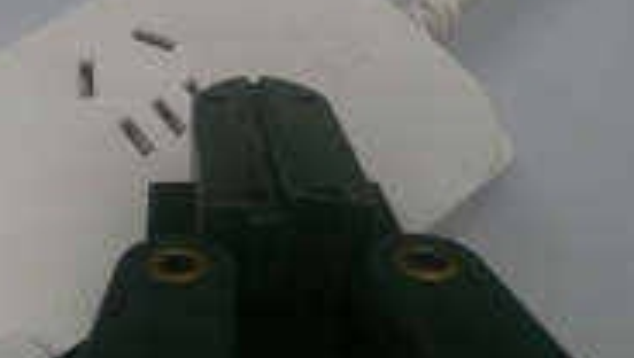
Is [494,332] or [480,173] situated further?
[480,173]

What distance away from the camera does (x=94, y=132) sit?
115mm

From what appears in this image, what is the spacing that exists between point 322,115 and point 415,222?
3.1 centimetres

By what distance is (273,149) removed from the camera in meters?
0.083

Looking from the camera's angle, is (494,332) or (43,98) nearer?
(494,332)

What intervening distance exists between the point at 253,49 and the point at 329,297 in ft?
0.202

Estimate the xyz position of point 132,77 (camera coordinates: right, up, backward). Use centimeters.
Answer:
(-3.1, 1.7, -12.1)

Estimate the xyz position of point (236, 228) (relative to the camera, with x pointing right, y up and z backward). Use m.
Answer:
(-0.008, -0.005, -0.074)

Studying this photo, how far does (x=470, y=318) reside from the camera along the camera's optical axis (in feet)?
0.215

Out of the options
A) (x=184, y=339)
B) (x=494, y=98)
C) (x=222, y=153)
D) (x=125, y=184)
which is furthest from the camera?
(x=494, y=98)

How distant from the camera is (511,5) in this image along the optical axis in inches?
7.22

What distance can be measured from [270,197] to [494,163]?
0.189 feet

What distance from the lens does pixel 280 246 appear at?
0.075 m

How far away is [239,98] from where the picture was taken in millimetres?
97

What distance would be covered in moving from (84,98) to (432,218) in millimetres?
58

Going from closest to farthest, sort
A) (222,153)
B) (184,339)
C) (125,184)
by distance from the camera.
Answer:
(184,339)
(222,153)
(125,184)

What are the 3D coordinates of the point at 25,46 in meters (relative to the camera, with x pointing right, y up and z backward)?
(-0.050, 0.023, -0.121)

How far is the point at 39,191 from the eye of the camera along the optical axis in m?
0.109

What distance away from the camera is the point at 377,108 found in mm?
126

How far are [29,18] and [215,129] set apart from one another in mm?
95

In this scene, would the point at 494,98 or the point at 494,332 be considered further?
the point at 494,98

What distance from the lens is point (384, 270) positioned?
0.071m
